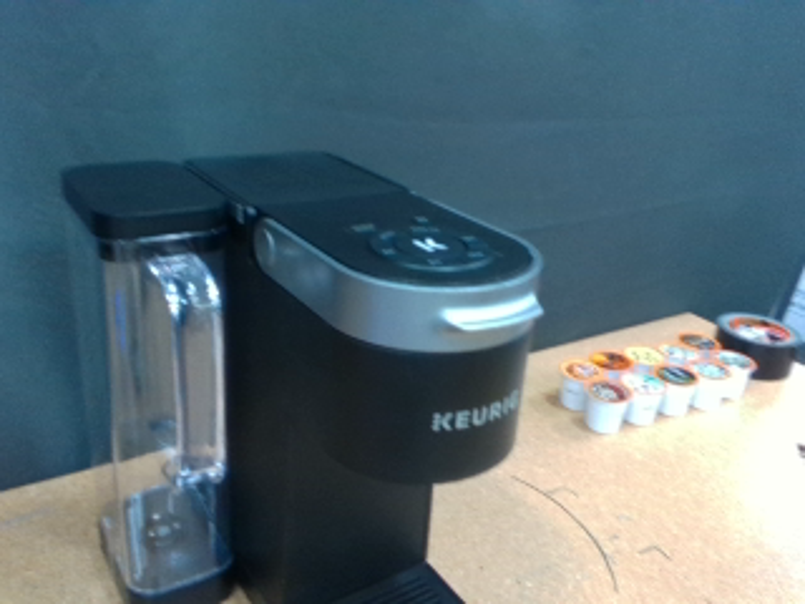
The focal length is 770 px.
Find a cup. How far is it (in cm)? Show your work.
Pixel: (607, 396)
Edge pixels: (608, 381), (608, 431)
Size in the image = 431 - 381 = 50 px
Real size: about 5.4 cm
Distance = focal length * real size / size in the image = 770 * 5.4 / 50 = 83.2 cm
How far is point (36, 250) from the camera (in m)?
0.618
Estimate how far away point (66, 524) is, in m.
0.640
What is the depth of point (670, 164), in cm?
93.7
